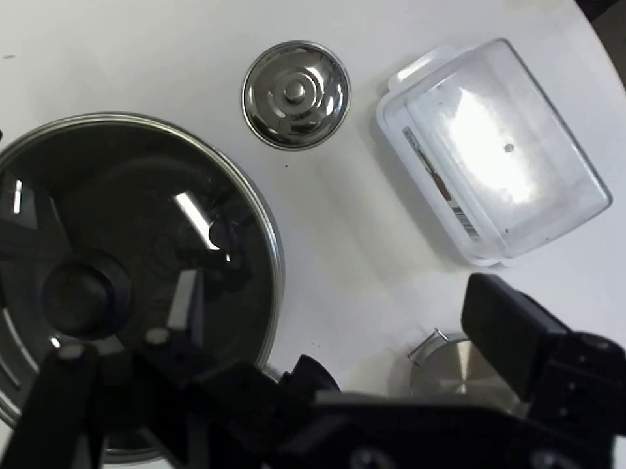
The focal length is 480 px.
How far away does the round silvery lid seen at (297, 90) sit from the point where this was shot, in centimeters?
41.7
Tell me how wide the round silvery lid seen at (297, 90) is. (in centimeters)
9.4
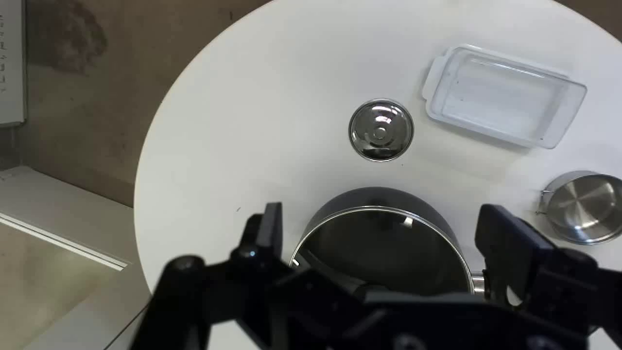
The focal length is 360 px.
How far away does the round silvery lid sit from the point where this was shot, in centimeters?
52.3
